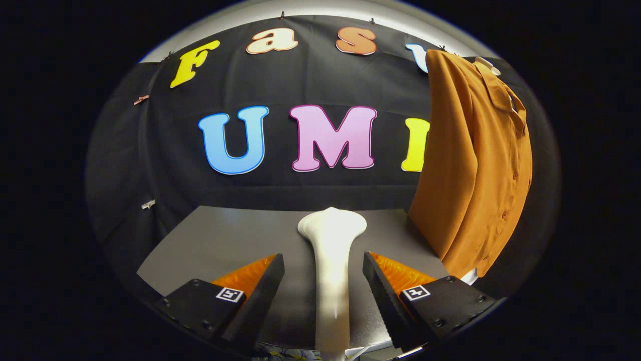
<question>camera to the grey table @ column 215, row 240 longer than camera to pixel column 413, row 136? Yes or no?</question>
<answer>No</answer>
<question>What's the depth to the steamer @ column 331, row 260 in centimeters?</question>
<answer>About 16.8 cm</answer>
<question>So how far away from us is pixel column 245, row 187 in this picture in centimeters?</question>
<answer>About 68.5 cm</answer>
<question>Tell me the distance between the steamer @ column 331, row 260 and the grey table @ column 215, row 240. I need it in centimeters.</question>
<answer>About 23.2 cm</answer>
<question>Estimate how far from the lens pixel column 388, row 194 is. I need it in centimeters.</question>
<answer>About 82.5 cm</answer>
<question>Depth of pixel column 444, row 271 from the viewer in centimeters?</question>
<answer>About 17.0 cm</answer>
